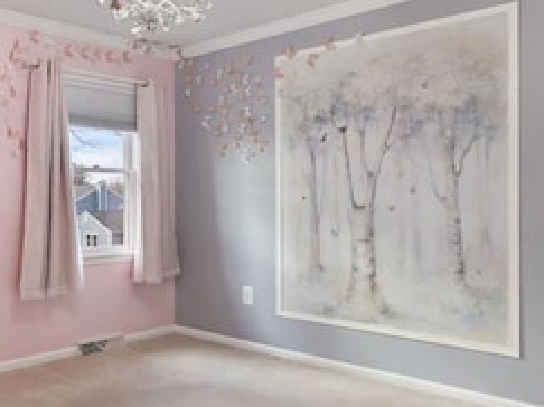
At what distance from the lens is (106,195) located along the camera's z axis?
4.49 m

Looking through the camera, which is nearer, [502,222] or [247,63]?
[502,222]

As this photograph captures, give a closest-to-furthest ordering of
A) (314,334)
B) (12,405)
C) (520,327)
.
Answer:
(12,405)
(520,327)
(314,334)

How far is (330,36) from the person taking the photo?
409 cm

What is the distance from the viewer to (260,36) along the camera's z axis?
14.4 feet

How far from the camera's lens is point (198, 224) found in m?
4.78

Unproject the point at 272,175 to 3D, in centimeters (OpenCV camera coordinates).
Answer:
(-4, -20, 437)

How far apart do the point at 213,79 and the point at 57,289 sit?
1.96 m

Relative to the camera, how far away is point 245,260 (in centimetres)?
454

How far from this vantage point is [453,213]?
372 centimetres

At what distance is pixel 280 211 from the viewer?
171 inches

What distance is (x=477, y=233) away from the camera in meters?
3.66

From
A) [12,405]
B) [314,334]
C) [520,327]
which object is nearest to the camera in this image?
[12,405]

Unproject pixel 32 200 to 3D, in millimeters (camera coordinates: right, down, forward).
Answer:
(-1517, -16, 3687)

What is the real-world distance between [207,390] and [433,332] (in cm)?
129

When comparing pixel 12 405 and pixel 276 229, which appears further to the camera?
pixel 276 229

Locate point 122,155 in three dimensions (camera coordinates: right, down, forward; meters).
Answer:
(-1.15, -0.37, 4.59)

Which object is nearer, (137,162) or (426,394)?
(426,394)

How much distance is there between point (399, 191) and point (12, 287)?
240 cm

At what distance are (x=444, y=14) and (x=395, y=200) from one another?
1.06 metres

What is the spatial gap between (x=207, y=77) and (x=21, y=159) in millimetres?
1631

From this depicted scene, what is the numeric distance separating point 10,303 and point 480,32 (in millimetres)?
3094

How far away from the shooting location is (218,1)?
371 cm
